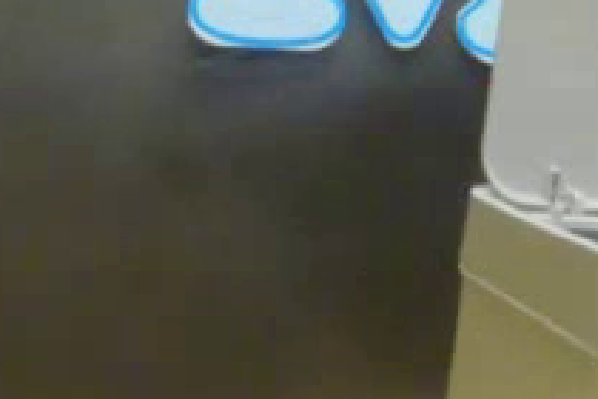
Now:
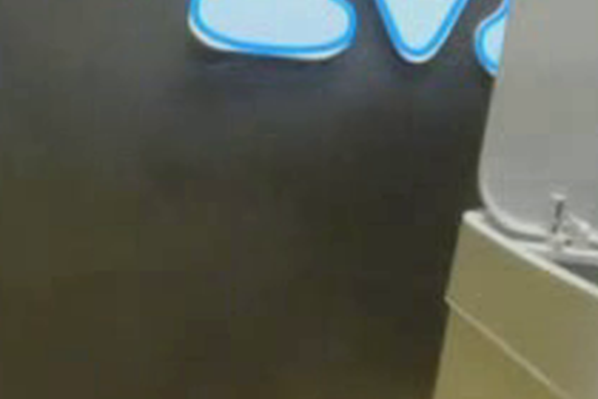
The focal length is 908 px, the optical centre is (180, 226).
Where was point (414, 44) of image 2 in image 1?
[401, 31]
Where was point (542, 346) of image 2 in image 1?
[556, 303]
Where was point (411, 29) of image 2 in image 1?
[397, 18]
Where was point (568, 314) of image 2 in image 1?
[577, 273]
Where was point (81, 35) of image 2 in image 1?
[82, 38]
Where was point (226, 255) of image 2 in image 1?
[232, 242]
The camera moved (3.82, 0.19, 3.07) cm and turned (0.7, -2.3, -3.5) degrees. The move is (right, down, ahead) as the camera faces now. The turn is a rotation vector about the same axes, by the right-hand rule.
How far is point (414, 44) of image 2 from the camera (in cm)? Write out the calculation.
In image 1: (401, 31)
Lens distortion: too large to triangulate
Estimated depth ≈ 71.9 cm
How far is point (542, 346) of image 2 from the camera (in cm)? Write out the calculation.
In image 1: (556, 303)
Lens distortion: too large to triangulate
Estimated depth ≈ 35.0 cm
